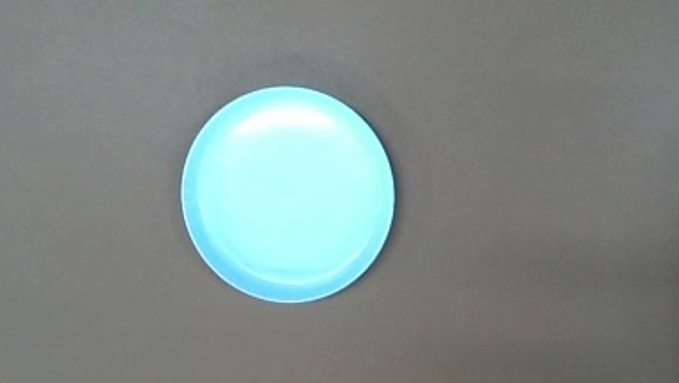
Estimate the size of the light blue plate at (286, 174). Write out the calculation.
True size: about 18.3 cm
Edge pixels: (288, 88), (288, 301)
Apparent size = 301 - 88 = 213 px
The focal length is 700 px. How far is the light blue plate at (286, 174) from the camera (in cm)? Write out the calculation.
Distance from the camera = focal length * true size / apparent size = 700 * 18.3 / 213 = 60.1 cm
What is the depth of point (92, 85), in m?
0.603
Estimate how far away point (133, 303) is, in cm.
64.0
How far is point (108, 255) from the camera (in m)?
0.632
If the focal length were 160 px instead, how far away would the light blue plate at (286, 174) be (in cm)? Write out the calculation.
Distance from the camera = focal length * true size / apparent size = 160 * 18.3 / 213 = 13.7 cm
